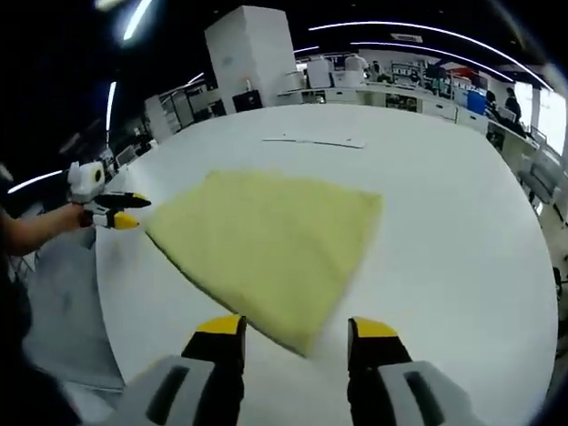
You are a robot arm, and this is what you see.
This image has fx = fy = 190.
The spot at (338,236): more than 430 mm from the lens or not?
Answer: no
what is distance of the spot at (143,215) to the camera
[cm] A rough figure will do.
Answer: 37 cm
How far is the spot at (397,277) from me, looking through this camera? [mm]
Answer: 151 mm
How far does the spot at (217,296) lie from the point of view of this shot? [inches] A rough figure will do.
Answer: 7 in
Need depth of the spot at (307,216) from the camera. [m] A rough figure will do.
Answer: 0.24 m
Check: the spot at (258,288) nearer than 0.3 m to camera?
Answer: yes
